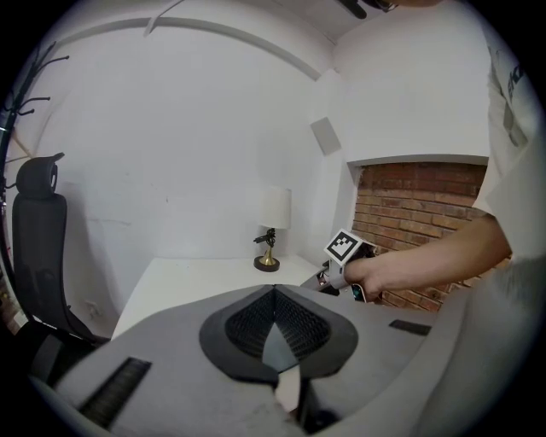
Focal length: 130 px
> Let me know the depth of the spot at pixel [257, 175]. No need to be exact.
65 cm
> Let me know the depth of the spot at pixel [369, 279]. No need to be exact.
19 cm
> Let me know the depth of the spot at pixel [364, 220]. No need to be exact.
77 cm
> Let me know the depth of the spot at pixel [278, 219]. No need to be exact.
55 cm
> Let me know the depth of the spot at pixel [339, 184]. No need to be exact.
75 cm
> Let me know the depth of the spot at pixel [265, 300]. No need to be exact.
9 cm
